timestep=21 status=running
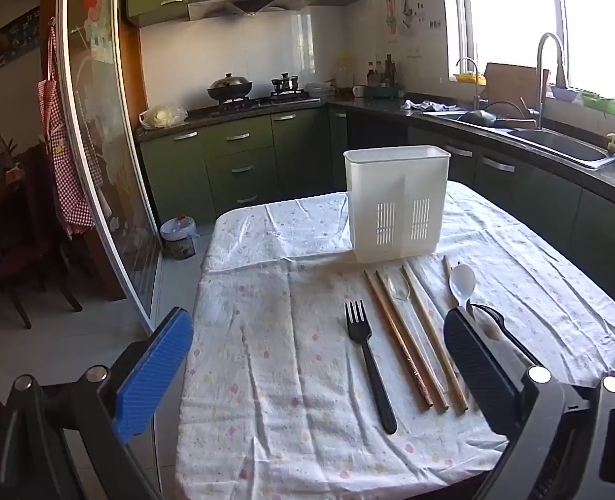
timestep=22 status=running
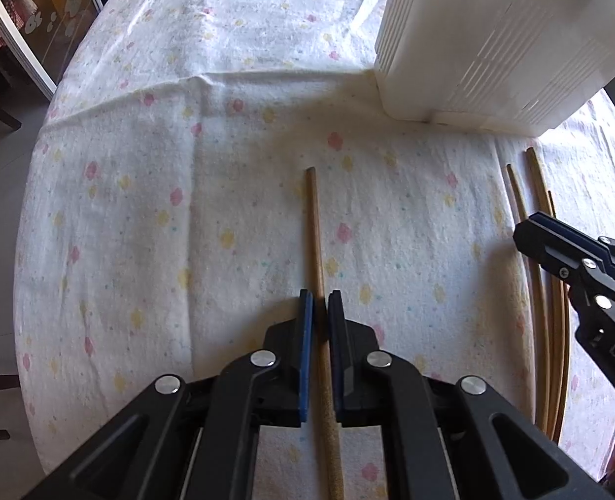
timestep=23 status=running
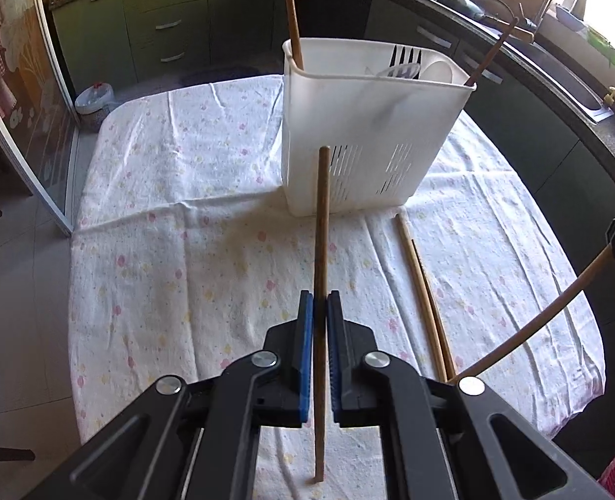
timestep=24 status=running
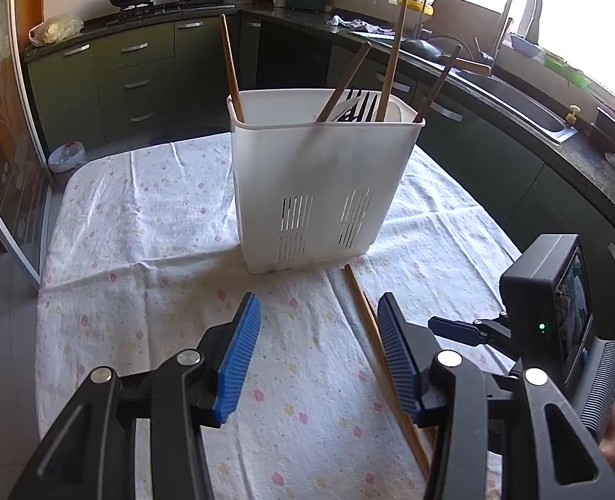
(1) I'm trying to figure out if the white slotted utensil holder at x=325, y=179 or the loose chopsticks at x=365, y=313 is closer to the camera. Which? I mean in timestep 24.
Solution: the white slotted utensil holder
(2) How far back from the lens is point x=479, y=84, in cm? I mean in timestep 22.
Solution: 12 cm
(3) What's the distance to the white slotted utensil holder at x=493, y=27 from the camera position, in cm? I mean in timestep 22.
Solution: 8 cm
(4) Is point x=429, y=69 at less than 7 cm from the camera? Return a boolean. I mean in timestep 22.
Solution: false
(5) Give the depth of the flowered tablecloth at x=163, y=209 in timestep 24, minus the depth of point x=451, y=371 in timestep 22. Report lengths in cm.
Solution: 20 cm
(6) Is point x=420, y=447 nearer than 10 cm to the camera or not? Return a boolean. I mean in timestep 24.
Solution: false
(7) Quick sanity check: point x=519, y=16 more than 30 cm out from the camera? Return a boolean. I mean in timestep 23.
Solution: true
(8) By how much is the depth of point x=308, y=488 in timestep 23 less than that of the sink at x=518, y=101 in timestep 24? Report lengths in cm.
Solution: 60 cm
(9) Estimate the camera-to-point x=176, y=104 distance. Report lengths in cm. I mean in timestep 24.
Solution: 157 cm
